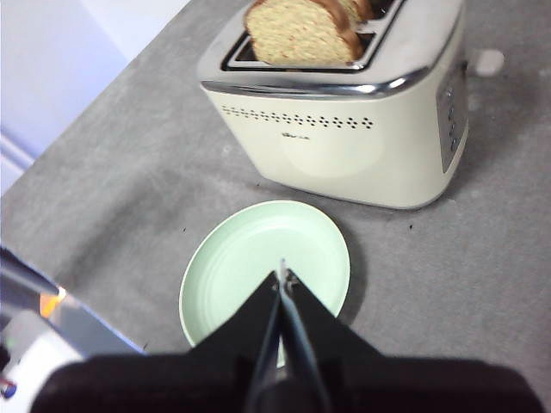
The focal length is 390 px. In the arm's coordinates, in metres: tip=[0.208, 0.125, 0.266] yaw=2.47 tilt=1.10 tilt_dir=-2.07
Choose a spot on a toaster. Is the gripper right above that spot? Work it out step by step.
Toaster: at (370, 129)
Going straight down, the gripper lands: below the image
Error right in the image: about 0.042 m
Error up in the image: about 0.192 m
Image right, in the arm's axes = (cos(yaw), sin(yaw)) = (cos(2.47), sin(2.47)) = (-0.783, 0.622)
Image up, in the arm's axes = (-sin(yaw), cos(yaw)) = (-0.622, -0.783)
Move = error right * image right + error up * image up = 0.042 * (-0.783, 0.622) + 0.192 * (-0.622, -0.783) = (-0.152, -0.124) m
Goal = tip + move = (0.208, 0.125) + (-0.152, -0.124) = (0.056, 0.001) m
Distance to move = sqrt((-0.152)^2 + (-0.124)^2) = 0.196 m
Lined up (within 0.02 m)? 0.196 >= 0.02, so no
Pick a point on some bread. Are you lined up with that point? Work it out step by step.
Bread: at (294, 32)
Going straight down, the gripper lands: below the image
Error right in the image: about -0.005 m
Error up in the image: about 0.270 m
Image right, in the arm's axes = (cos(yaw), sin(yaw)) = (cos(2.47), sin(2.47)) = (-0.783, 0.622)
Image up, in the arm's axes = (-sin(yaw), cos(yaw)) = (-0.622, -0.783)
Move = error right * image right + error up * image up = -0.005 * (-0.783, 0.622) + 0.270 * (-0.622, -0.783) = (-0.164, -0.215) m
Goal = tip + move = (0.208, 0.125) + (-0.164, -0.215) = (0.044, -0.090) m
Distance to move = sqrt((-0.164)^2 + (-0.215)^2) = 0.270 m
Lined up (within 0.02 m)? 0.270 >= 0.02, so no
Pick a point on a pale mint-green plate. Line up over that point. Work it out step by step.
Pale mint-green plate: at (247, 245)
Going straight down, the gripper lands: below the image
Error right in the image: about -0.128 m
Error up in the image: about 0.203 m
Image right, in the arm's axes = (cos(yaw), sin(yaw)) = (cos(2.47), sin(2.47)) = (-0.783, 0.622)
Image up, in the arm's axes = (-sin(yaw), cos(yaw)) = (-0.622, -0.783)
Move = error right * image right + error up * image up = -0.128 * (-0.783, 0.622) + 0.203 * (-0.622, -0.783) = (-0.026, -0.239) m
Goal = tip + move = (0.208, 0.125) + (-0.026, -0.239) = (0.182, -0.114) m
Distance to move = sqrt((-0.026)^2 + (-0.239)^2) = 0.240 m
Lined up before moving (within 0.02 m)? 0.240 >= 0.02, so no
